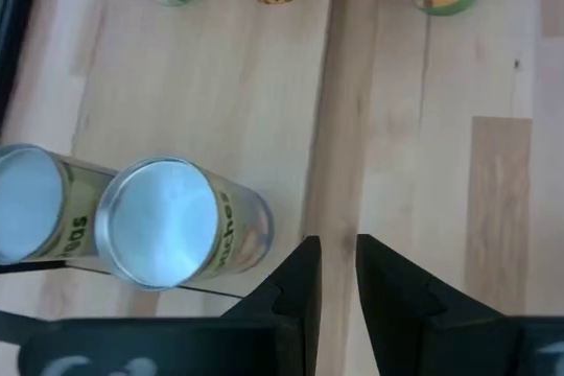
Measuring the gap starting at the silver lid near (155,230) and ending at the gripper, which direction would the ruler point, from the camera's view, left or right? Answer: right
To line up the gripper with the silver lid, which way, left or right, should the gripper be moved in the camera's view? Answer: left
